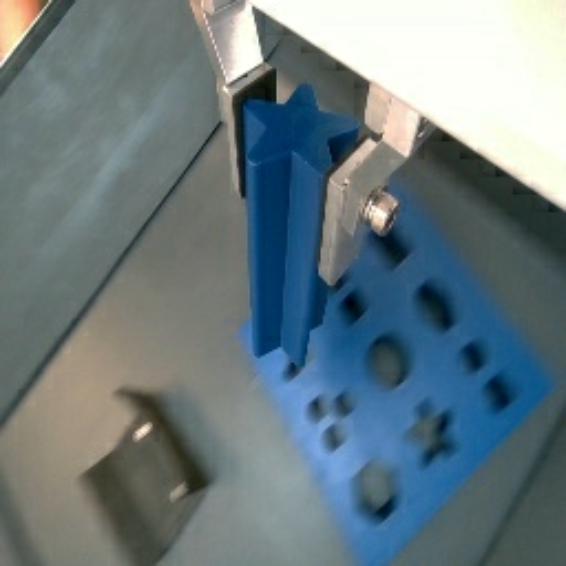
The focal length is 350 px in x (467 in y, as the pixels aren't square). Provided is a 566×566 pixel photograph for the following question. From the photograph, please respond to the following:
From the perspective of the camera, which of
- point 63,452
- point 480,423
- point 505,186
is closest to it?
point 480,423

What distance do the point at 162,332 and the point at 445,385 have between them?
0.352 metres

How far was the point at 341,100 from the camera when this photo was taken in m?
0.493

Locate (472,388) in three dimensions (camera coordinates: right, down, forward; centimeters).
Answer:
(19.3, 7.8, 33.8)

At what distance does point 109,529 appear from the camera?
39.5cm

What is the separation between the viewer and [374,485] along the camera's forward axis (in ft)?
1.241

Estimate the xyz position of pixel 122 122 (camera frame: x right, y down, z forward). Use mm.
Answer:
(-214, -168, 477)

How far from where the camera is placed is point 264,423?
42.1cm

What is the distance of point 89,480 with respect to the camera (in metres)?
0.415

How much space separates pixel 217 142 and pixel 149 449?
1.110 ft

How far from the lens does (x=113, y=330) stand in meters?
0.490

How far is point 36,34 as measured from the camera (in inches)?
16.95

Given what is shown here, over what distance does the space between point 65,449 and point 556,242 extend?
63.8 centimetres

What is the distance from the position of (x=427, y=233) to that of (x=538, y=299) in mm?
141

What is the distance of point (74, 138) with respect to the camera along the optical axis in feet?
1.509

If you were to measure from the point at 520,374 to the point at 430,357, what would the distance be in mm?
83

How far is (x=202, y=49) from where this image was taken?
0.498 metres

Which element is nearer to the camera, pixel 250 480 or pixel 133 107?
pixel 250 480

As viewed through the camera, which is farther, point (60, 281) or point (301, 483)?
point (60, 281)

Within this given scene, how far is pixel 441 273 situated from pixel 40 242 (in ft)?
1.670

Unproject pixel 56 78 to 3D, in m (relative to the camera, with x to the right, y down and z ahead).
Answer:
(-0.285, -0.199, 0.442)

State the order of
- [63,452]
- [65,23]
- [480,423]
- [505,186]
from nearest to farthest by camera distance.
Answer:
1. [480,423]
2. [505,186]
3. [65,23]
4. [63,452]

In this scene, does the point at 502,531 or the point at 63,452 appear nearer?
the point at 502,531
